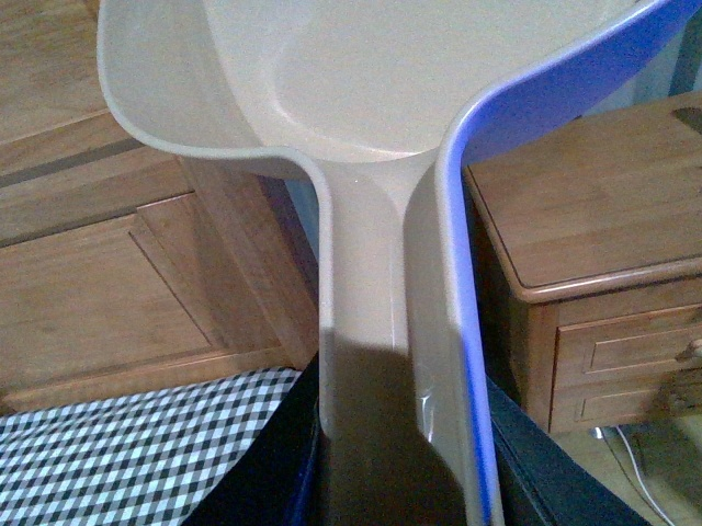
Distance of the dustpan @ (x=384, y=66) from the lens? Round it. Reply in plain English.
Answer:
0.18 metres.
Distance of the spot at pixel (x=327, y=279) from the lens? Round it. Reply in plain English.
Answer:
0.08 metres.
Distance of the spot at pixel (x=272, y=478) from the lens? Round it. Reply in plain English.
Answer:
0.06 metres.
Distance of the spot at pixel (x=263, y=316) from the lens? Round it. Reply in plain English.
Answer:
0.50 metres.
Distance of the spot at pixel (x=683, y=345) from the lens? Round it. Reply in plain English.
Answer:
0.60 metres.
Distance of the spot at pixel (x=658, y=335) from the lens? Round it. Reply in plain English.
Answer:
0.59 metres.
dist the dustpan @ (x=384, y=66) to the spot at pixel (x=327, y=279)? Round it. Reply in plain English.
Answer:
Roughly 0.13 metres in a straight line.
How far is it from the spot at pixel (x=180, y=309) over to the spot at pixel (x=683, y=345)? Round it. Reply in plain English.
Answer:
It comes to 0.67 metres.
